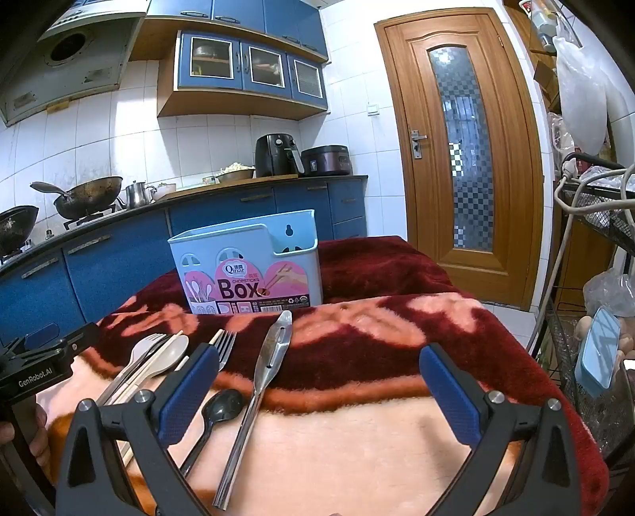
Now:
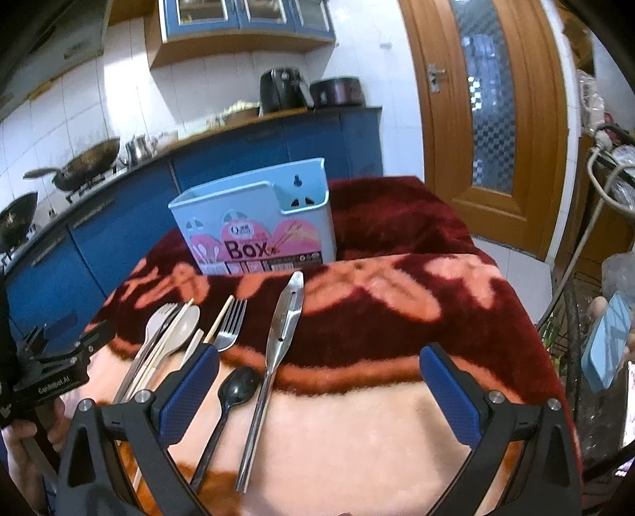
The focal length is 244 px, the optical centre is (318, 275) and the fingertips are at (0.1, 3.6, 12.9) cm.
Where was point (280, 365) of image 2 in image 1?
[268, 388]
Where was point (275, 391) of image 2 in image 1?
[262, 411]
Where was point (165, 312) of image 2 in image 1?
[153, 339]
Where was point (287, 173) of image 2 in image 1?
[280, 221]
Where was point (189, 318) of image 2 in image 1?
[177, 346]
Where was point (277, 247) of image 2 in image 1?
[267, 288]
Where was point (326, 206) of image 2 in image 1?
[315, 251]
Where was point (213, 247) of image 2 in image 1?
[206, 285]
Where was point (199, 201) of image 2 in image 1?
[197, 237]
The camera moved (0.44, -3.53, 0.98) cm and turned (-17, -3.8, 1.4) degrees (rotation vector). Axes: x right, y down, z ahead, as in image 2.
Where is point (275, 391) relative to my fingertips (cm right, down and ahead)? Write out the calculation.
Same point in image 1: (262, 411)
Lens distortion: too large to triangulate
Depth by eye ≈ 15.7 cm
Right of the camera ≈ -3.0 cm
Down from the camera ≈ 8.2 cm
From the fingertips = (right, down, depth) - fingertips = (-3.0, 8.2, 15.7) - (0.1, 3.6, 12.9) = (-3.1, 4.6, 2.8) cm
If I closed now, would that point be between the fingertips? no
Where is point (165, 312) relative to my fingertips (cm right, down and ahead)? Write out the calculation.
Same point in image 1: (153, 339)
Lens distortion: too large to triangulate
Depth by eye ≈ 23.6 cm
Right of the camera ≈ -17.3 cm
Down from the camera ≈ 4.2 cm
From the fingertips = (right, down, depth) - fingertips = (-17.3, 4.2, 23.6) - (0.1, 3.6, 12.9) = (-17.4, 0.6, 10.7) cm
If I closed now, would that point be between the fingertips? no
